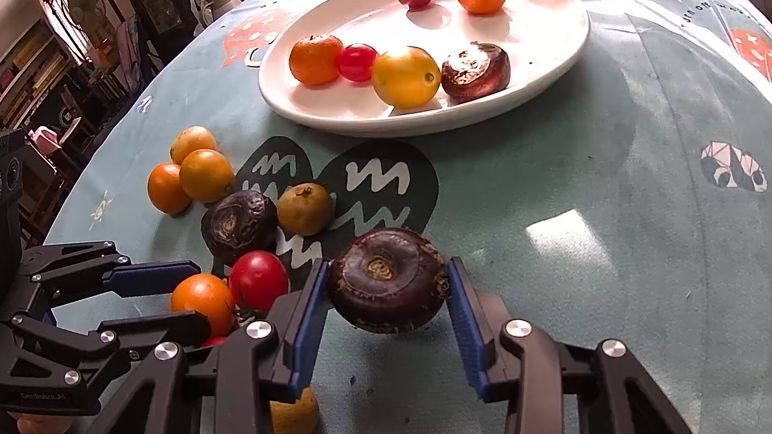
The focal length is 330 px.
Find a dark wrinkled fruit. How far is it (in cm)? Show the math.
Location: (390, 279)
Opposite edges: (329, 280), (447, 280)
Size in pixels = 447 − 329 = 118 px
True size ≈ 4.1 cm
Depth = focal length × true size ÷ size in pixels = 330 × 4.1 ÷ 118 = 11.5 cm
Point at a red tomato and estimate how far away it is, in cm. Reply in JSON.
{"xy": [259, 277], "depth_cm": 13.4}
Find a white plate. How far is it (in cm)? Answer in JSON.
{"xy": [541, 26], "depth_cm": 21.8}
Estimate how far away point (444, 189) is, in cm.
16.1
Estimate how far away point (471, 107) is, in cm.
14.3
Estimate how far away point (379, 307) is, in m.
0.101
